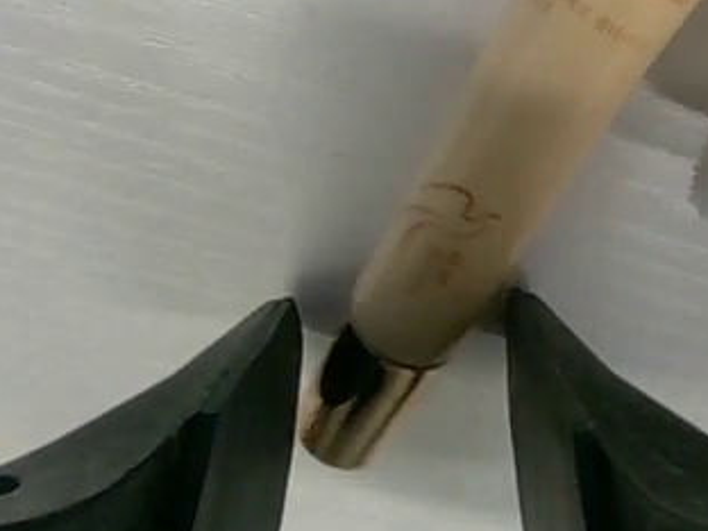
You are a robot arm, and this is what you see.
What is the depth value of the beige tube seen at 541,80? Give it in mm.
111 mm
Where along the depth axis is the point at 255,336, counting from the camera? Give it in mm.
126 mm
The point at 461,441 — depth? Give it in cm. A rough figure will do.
17 cm
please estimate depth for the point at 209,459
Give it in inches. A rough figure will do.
4 in
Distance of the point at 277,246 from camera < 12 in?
yes
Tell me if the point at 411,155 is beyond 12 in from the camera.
no
